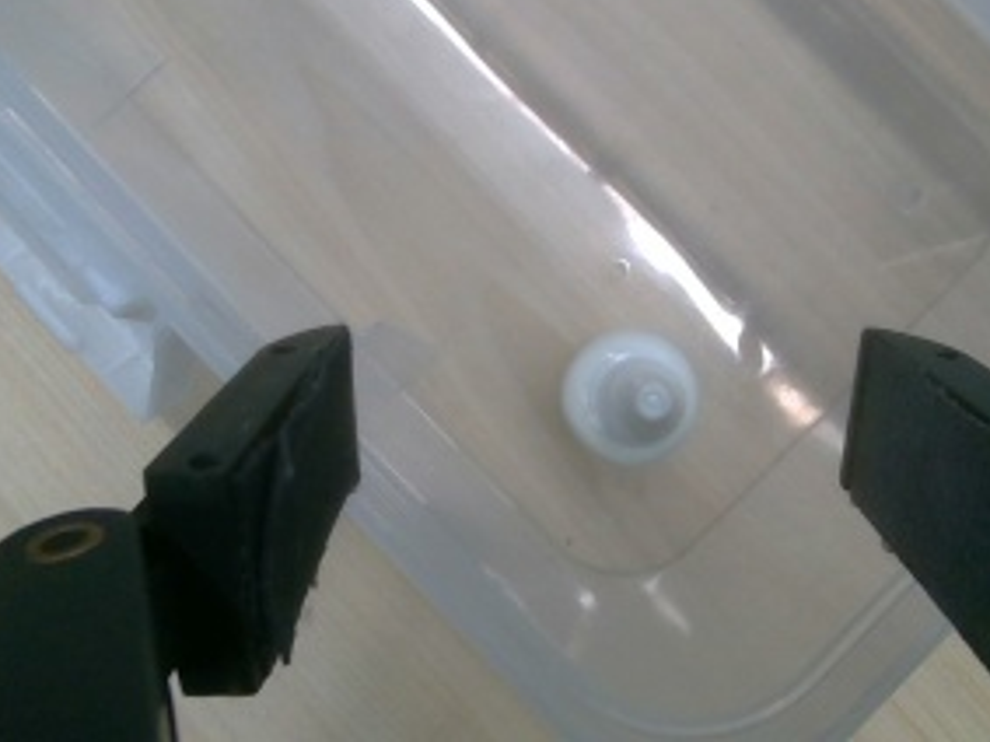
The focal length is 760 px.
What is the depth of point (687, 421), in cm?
22.3
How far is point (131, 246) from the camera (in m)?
0.13
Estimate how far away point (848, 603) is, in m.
0.22
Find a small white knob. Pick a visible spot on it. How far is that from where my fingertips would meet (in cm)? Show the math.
Where the fingertips would meet: at (590, 366), depth ≈ 11.2 cm
Small white knob: at (631, 393), depth ≈ 22.4 cm
Ahead = object depth − fingertip depth = 22.4 − 11.2 = 11.2 cm
Right of the fingertips ≈ 2.1 cm
Down from the fingertips ≈ 1.5 cm
Straight-line distance = √(ahead² + right² + down²) = √(11.2² + 2.1² + 1.5²) = 11.5 cm
